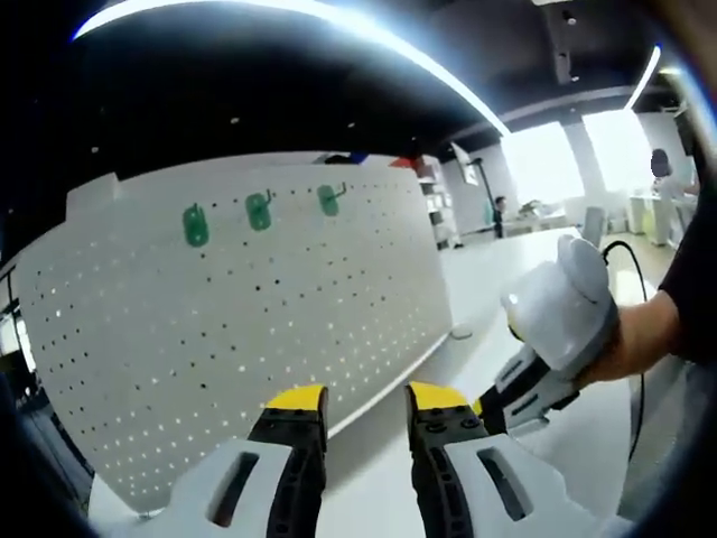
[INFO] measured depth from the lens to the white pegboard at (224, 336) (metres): 0.217
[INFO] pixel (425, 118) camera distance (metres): 3.258
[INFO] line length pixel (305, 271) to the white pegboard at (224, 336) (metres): 0.126
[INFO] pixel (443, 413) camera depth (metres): 0.076
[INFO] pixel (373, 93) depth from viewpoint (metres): 2.398
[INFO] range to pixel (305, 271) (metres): 0.289
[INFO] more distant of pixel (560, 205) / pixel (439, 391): pixel (560, 205)
